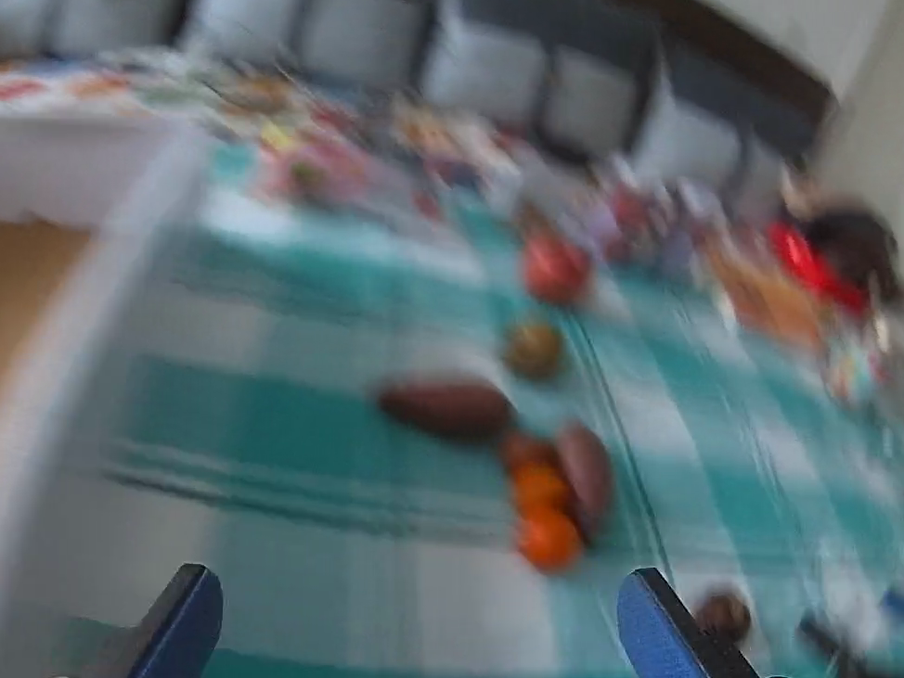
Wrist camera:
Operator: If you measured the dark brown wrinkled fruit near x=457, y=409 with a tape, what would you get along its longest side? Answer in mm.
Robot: 80 millimetres
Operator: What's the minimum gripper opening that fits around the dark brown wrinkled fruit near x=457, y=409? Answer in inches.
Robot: 1.4 inches
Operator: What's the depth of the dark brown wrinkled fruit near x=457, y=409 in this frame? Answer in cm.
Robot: 33.5 centimetres
